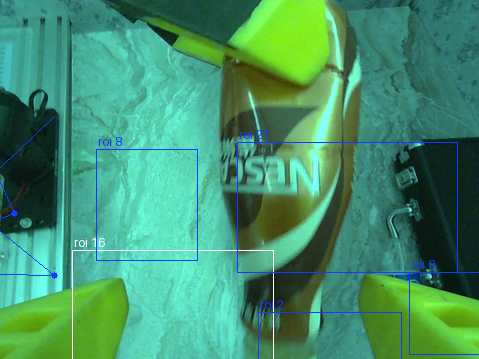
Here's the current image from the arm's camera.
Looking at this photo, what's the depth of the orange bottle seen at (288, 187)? 4.1 in
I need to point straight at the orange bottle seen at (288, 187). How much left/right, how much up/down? right 0.6 in and up 1.0 in
